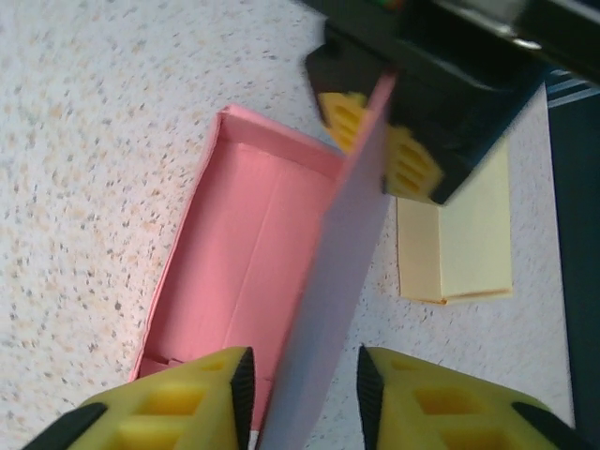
**Question:** which is nearer, the point at x=584, y=336 or the point at x=129, y=400
Use a full sentence.
**Answer:** Checking the point at x=584, y=336 against the point at x=129, y=400, the one with less depth is the point at x=129, y=400.

**Question:** which is nearer, the point at x=121, y=259 or the point at x=490, y=205
Use a full sentence.
**Answer:** Checking the point at x=121, y=259 against the point at x=490, y=205, the one with less depth is the point at x=121, y=259.

**Question:** which is nearer, the point at x=503, y=184 or the point at x=444, y=88
Use a full sentence.
**Answer:** Checking the point at x=503, y=184 against the point at x=444, y=88, the one with less depth is the point at x=444, y=88.

